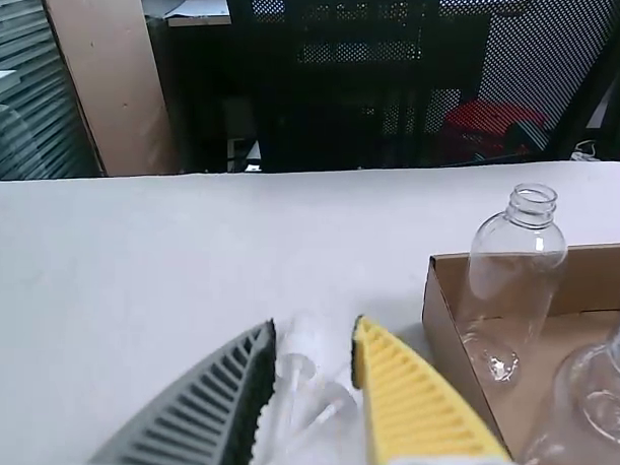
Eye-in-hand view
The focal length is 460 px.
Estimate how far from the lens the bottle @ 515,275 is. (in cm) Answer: Depth: 21.3 centimeters.
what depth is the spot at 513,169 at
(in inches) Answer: The spot at 513,169 sits about 19.0 inches away.
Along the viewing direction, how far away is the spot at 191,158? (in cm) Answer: 172.0 centimeters, roughly.
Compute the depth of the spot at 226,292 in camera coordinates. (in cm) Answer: The camera is 34.9 centimeters from the spot at 226,292.
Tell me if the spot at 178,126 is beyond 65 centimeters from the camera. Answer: Yes.
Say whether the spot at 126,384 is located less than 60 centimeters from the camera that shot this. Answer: Yes.
